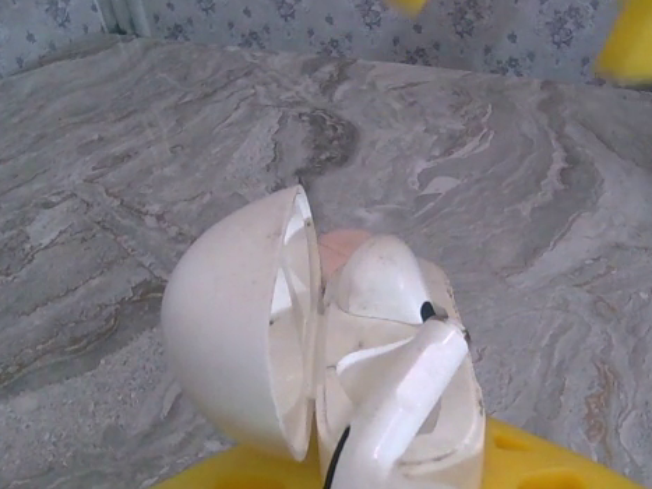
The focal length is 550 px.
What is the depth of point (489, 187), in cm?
43.5
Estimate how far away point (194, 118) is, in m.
0.522
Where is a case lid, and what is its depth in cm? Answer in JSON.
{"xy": [240, 301], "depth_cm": 5.8}
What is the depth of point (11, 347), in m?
0.313
